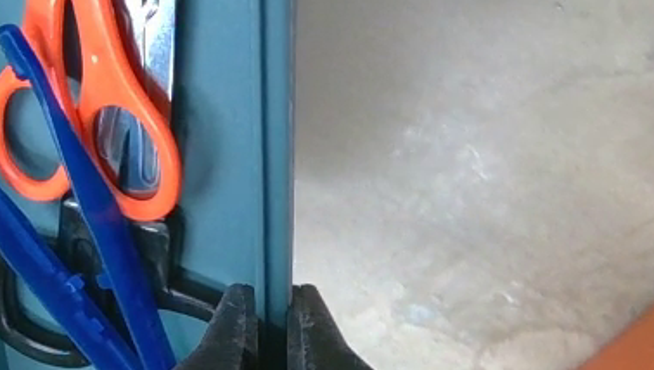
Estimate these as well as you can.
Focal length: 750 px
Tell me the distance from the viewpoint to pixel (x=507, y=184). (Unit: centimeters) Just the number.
26.4
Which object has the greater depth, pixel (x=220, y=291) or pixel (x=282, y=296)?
pixel (x=220, y=291)
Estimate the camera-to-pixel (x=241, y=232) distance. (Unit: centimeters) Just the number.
14.6
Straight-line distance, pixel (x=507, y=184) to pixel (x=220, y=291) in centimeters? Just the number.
14.1
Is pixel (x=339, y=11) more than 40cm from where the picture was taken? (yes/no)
no
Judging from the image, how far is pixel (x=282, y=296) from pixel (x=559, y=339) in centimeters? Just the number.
19.2
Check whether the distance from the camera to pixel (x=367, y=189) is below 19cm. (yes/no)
no
